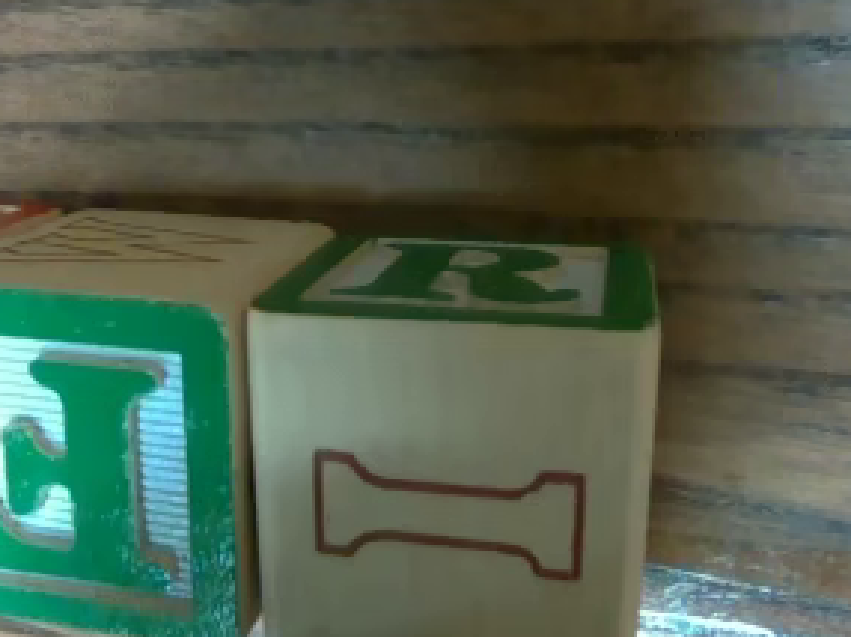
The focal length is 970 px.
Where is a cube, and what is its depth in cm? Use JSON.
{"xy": [450, 355], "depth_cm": 6.8}
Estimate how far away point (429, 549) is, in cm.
7.3
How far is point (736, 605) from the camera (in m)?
0.100
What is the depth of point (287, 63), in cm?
9.5
